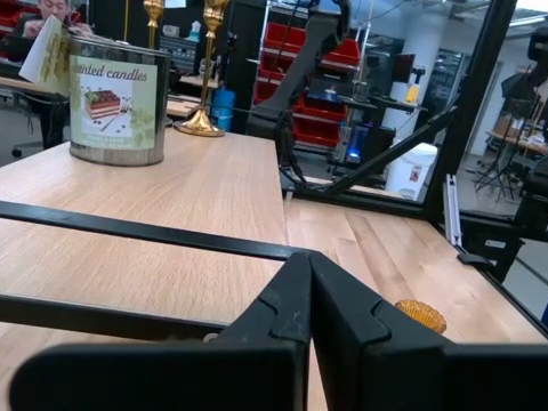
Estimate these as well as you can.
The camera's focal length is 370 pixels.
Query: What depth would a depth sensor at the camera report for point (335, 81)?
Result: 5.29 m
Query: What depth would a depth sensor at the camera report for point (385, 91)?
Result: 5.00 m
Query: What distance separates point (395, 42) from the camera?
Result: 4.82 m
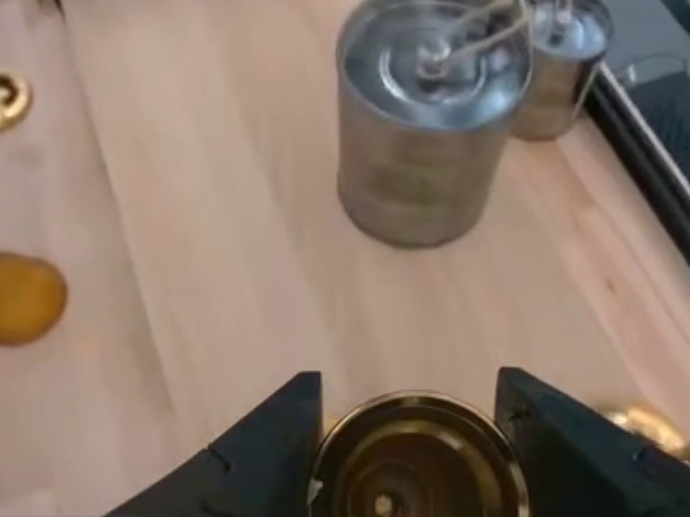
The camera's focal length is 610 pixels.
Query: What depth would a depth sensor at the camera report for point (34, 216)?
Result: 0.48 m
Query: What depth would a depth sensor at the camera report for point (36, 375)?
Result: 0.43 m
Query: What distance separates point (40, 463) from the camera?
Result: 0.40 m
